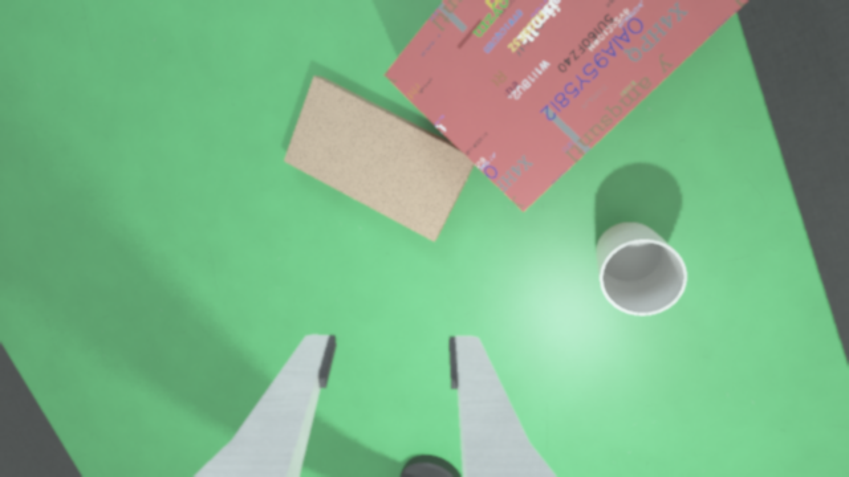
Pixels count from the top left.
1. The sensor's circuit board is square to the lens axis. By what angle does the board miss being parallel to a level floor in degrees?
21 deg
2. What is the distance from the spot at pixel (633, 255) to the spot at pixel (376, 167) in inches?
11.8 inches
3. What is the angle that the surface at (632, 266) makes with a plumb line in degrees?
90 deg
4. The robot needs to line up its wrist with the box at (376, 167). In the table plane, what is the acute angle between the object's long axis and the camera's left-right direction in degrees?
25 deg
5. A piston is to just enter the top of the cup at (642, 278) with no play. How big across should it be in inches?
2.8 inches
